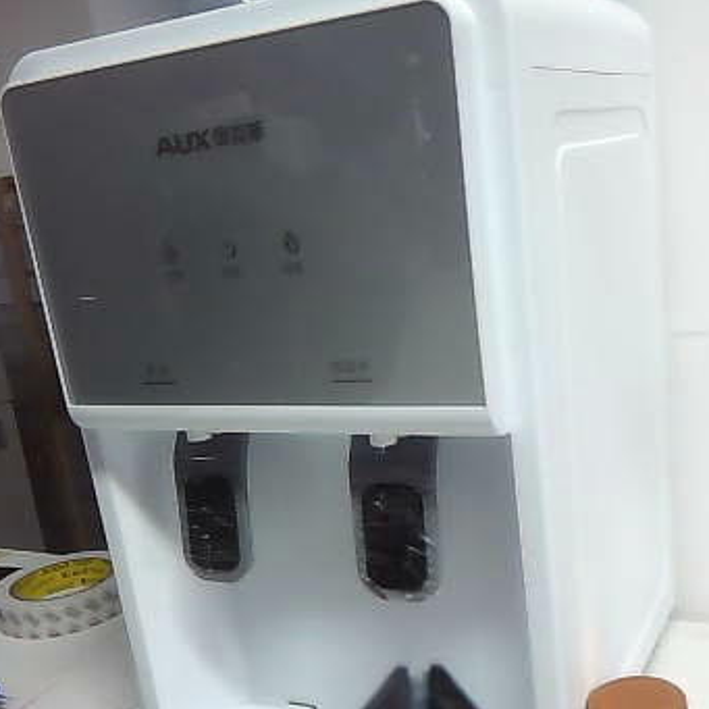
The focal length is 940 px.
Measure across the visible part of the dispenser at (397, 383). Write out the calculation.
Actual size ≈ 34.1 cm
Edges: (67, 400), (665, 370)
Apparent size = √((665 − 67)² + (400 − 370)²) = 599 px
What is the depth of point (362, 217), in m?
0.363
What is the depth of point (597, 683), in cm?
46.7
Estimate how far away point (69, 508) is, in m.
2.104
